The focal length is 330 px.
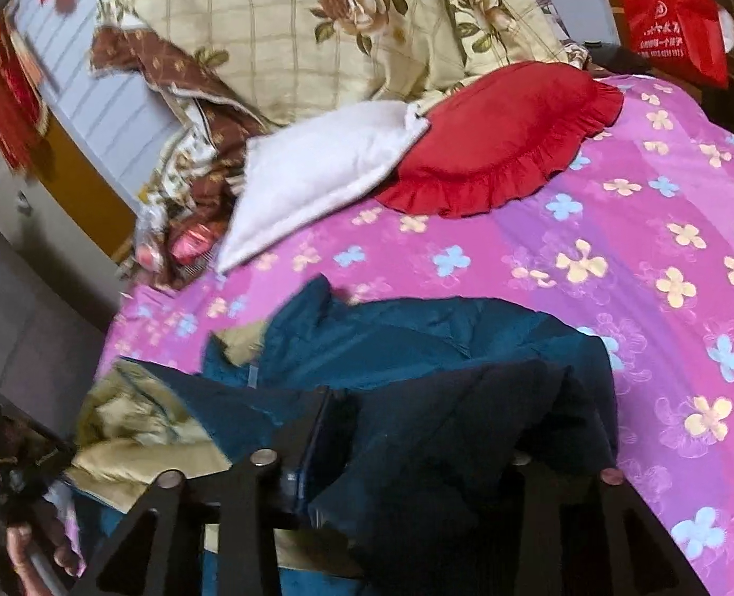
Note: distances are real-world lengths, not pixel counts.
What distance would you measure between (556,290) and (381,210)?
0.895 feet

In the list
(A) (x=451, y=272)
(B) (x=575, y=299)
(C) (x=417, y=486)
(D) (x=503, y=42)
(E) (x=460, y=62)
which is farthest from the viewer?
(E) (x=460, y=62)

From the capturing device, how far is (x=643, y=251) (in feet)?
0.681

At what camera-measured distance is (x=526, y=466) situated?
0.235 feet

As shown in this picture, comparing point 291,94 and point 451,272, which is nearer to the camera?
point 451,272

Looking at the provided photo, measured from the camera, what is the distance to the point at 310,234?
1.623ft

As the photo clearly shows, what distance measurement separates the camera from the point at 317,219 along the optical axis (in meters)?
0.509

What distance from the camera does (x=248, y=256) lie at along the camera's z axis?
530 millimetres

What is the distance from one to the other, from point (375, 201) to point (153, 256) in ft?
2.384

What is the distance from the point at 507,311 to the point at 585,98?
15.38 inches

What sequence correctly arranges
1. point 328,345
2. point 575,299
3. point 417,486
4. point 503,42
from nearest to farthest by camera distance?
point 417,486
point 575,299
point 328,345
point 503,42

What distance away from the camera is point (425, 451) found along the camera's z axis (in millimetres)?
77

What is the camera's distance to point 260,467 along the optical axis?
74 millimetres

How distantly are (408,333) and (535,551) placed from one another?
202 millimetres

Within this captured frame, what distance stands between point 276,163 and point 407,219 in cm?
30.9

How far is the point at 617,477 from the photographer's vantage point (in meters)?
0.057

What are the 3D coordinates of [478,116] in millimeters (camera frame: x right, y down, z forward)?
(139, -235, 353)

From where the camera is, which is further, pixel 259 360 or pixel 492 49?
pixel 492 49

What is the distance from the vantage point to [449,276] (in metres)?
0.307

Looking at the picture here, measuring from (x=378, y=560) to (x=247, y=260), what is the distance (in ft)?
1.794

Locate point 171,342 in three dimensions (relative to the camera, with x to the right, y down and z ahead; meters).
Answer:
(-0.375, 0.080, 0.537)

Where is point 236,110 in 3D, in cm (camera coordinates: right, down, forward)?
(-32.6, -46.3, 66.0)

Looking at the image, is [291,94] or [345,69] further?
[291,94]
